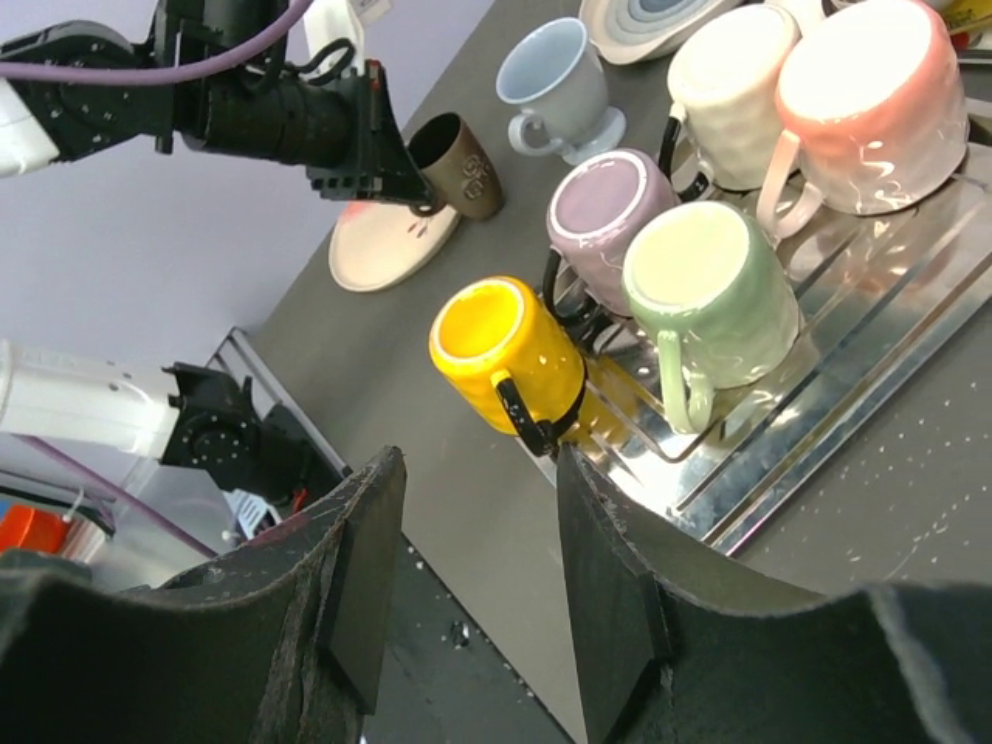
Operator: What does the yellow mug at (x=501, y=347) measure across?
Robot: roughly 7.9 cm
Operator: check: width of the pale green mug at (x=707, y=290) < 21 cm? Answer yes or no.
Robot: Yes.
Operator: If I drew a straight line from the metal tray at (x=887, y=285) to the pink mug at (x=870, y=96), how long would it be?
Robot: That's roughly 10.9 cm.
